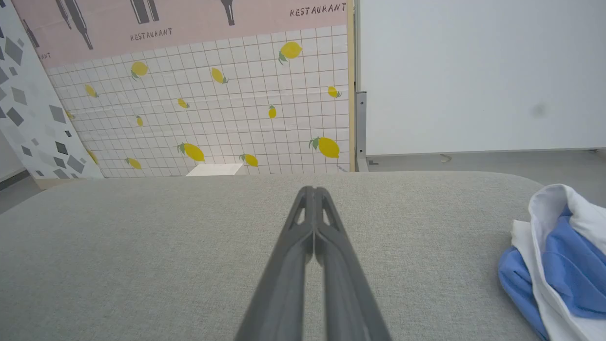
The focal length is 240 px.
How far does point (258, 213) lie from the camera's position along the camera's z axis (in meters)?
0.352

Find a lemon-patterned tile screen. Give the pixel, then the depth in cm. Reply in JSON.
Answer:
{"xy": [237, 123], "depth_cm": 96.7}

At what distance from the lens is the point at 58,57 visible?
942 millimetres

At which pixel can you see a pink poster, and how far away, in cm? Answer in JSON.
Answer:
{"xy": [198, 21], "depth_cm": 80.5}

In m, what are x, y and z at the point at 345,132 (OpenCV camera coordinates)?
(0.162, -0.141, 0.907)

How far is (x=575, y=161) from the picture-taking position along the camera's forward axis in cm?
100.2

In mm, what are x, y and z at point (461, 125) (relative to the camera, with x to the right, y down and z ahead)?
(675, -190, 1006)

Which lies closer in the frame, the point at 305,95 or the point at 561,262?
the point at 561,262

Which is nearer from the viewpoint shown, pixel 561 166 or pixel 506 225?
pixel 506 225

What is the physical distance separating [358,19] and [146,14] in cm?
74.1

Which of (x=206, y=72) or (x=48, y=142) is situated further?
(x=48, y=142)

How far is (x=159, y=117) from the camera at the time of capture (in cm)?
100.9

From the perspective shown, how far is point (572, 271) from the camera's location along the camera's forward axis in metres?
0.164

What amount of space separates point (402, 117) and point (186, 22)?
900 mm

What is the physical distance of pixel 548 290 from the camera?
163 millimetres

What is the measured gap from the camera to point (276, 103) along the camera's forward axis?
899 millimetres

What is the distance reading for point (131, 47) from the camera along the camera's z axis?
88.0 cm

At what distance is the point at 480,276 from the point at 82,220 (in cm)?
56.3

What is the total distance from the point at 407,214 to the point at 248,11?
792mm
